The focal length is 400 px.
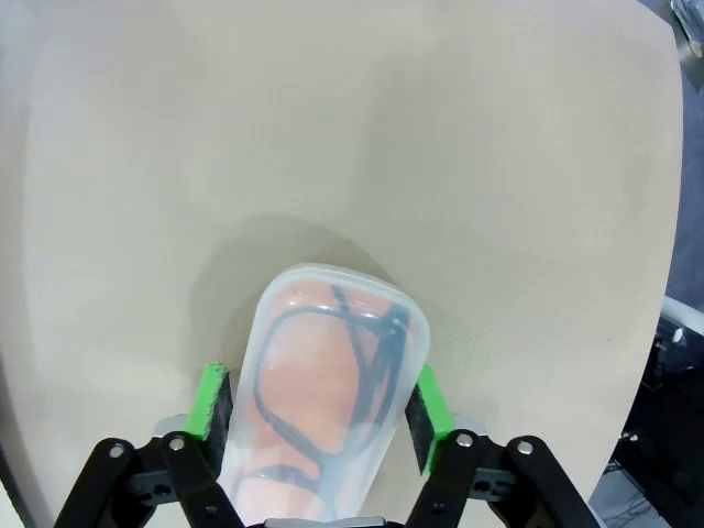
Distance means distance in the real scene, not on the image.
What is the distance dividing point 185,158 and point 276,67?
46mm

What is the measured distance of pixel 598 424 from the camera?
0.616 ft

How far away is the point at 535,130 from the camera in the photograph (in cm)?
14.2

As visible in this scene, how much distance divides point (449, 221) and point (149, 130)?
0.386 feet

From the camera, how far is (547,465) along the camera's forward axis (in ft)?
0.276

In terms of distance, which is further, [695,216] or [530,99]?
[695,216]

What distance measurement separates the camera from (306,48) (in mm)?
126

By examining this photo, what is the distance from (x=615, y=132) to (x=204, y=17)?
0.177 meters

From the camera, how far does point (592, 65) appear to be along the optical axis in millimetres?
136

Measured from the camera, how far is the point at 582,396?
0.180 metres

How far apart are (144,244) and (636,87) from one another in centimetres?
22.7

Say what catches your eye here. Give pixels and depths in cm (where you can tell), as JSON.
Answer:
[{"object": "table", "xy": [495, 165], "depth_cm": 14.4}, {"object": "pale pink glasses case", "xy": [330, 363]}]

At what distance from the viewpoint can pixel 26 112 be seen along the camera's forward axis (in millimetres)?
116

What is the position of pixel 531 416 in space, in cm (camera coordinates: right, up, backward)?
(9.0, -7.3, -17.8)

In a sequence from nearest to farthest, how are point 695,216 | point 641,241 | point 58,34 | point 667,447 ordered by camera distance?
point 58,34 → point 641,241 → point 667,447 → point 695,216

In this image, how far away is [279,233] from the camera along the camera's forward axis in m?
0.142

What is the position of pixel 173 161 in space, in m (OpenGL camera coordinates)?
(-0.065, 0.040, -0.131)

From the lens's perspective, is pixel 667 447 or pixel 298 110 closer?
pixel 298 110
